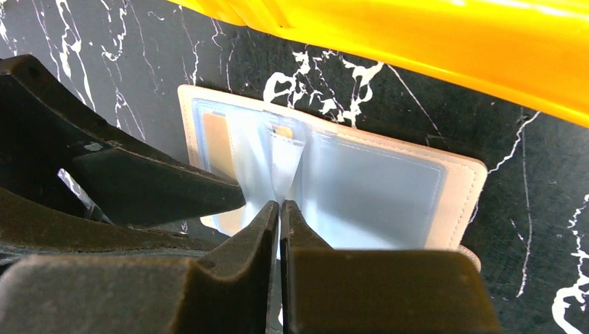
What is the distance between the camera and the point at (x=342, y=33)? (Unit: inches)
3.3
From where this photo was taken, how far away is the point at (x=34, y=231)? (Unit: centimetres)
9.8
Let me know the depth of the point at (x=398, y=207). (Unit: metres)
0.137
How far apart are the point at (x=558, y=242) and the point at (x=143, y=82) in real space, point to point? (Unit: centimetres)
23.2
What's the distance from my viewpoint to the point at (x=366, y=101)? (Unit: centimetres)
12.7
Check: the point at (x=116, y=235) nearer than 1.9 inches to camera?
no
